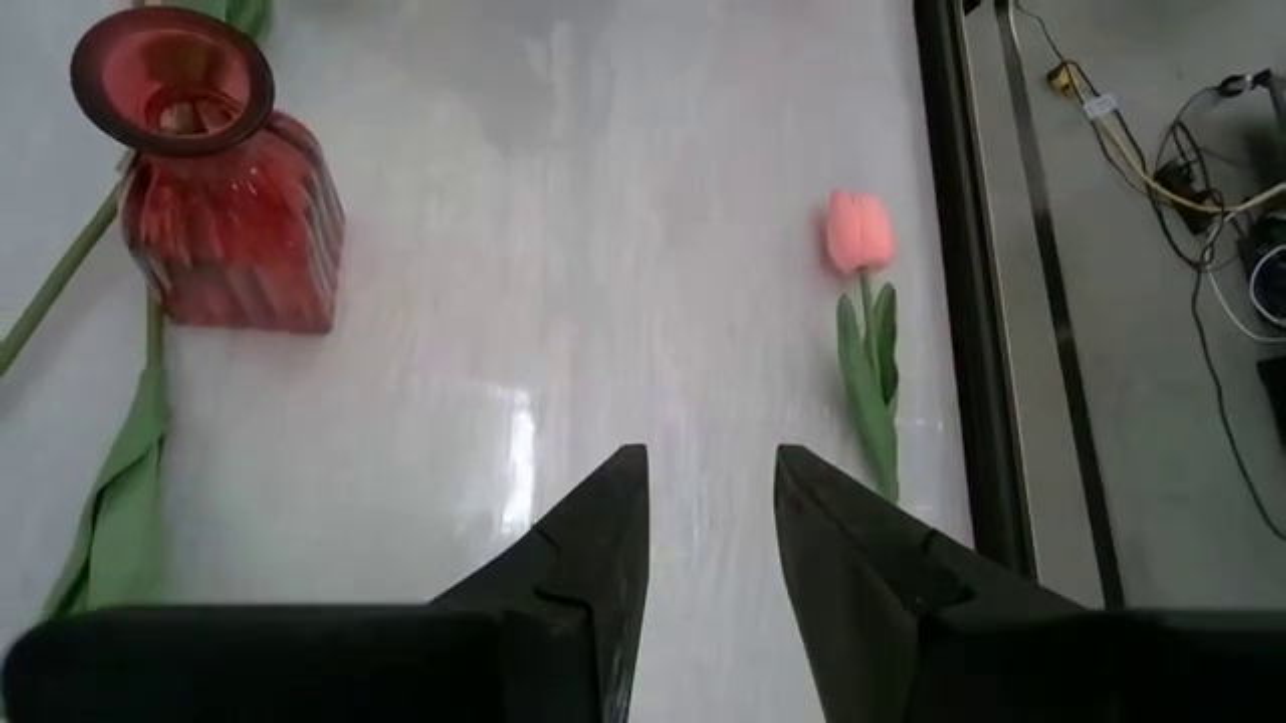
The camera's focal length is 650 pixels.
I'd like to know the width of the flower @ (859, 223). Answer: Just about 3.5 centimeters.
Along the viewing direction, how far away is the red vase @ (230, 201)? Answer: The camera is 16.9 centimeters from the red vase @ (230, 201).
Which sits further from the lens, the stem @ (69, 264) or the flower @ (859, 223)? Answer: The flower.
